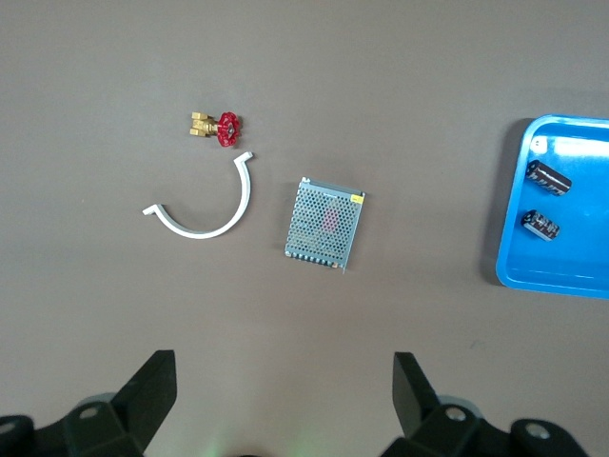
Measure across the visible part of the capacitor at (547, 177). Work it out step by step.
Actual span ≈ 6.6 cm
Edge pixels: (527, 165), (567, 189)
Apparent span = √((567 - 527)² + (189 - 165)²) = 47 px
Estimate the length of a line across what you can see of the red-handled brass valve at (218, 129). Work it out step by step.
Actual span ≈ 7.5 cm
Edge pixels: (190, 129), (238, 129)
Apparent span = 238 - 190 = 48 px
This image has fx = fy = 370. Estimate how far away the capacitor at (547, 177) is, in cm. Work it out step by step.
Depth = focal length × actual span / apparent span = 370 × 6.6 / 47 = 52.0 cm
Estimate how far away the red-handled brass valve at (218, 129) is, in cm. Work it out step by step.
Depth = focal length × actual span / apparent span = 370 × 7.5 / 48 = 57.8 cm
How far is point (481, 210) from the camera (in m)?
0.58
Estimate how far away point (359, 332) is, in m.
0.63
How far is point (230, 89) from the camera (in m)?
0.57
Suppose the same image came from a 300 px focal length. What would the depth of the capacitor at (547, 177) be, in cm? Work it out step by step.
Depth = focal length × actual span / apparent span = 300 × 6.6 / 47 = 42.1 cm
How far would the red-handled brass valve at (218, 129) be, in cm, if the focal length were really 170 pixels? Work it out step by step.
Depth = focal length × actual span / apparent span = 170 × 7.5 / 48 = 26.6 cm
